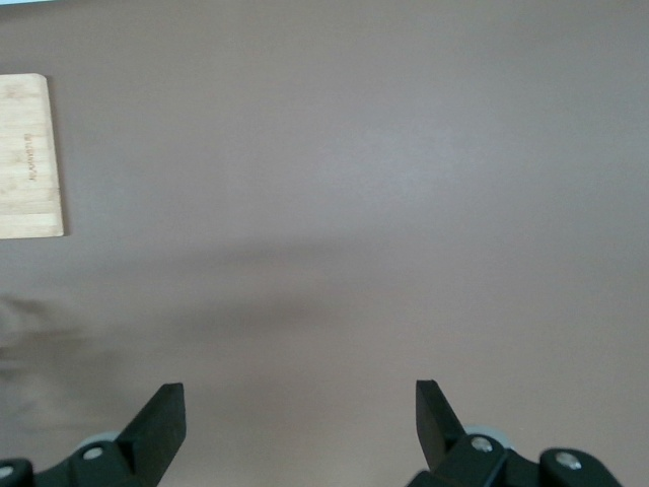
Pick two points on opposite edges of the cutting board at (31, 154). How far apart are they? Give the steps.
Real size: about 24.1 cm
Opposite edges: (31, 74), (31, 236)
Size in pixels = 236 - 74 = 162 px
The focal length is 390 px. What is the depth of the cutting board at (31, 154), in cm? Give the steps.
Distance = focal length * real size / size in pixels = 390 * 24.1 / 162 = 58.0 cm
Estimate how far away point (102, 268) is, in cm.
61.2
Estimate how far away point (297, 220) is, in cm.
59.4
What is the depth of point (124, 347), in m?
0.62
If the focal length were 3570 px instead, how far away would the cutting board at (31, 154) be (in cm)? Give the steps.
Distance = focal length * real size / size in pixels = 3570 * 24.1 / 162 = 531.1 cm
